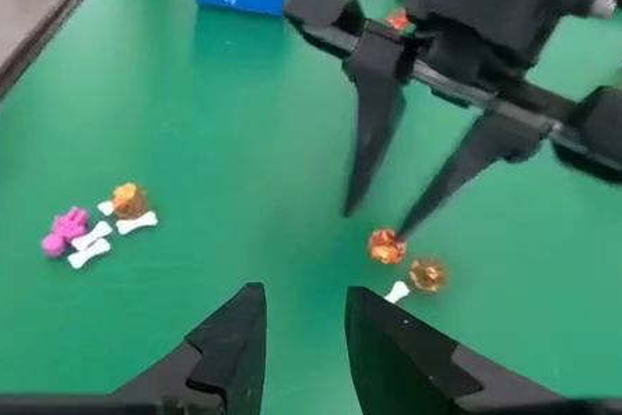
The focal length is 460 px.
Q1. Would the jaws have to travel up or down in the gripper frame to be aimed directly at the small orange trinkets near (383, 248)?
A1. down

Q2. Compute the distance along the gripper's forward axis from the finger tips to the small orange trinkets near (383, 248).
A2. 18.6 centimeters

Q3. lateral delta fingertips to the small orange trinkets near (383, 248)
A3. right 6.7 centimeters

